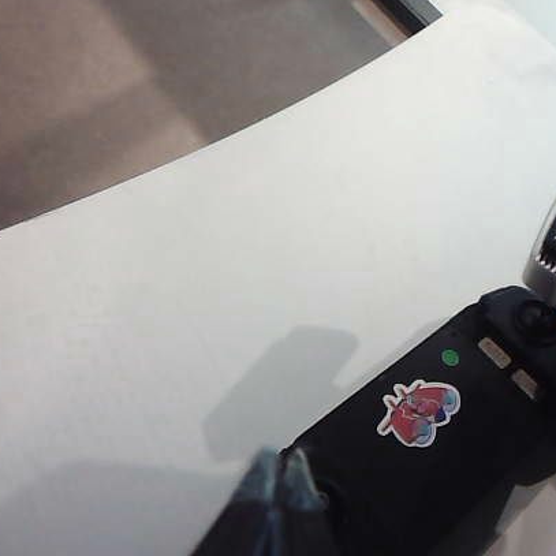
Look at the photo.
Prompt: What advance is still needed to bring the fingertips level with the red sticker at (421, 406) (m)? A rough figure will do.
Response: 0.18

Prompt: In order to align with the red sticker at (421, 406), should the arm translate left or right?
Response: right

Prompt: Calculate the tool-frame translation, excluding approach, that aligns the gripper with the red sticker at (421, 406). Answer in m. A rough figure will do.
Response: right 0.05; down 0.17

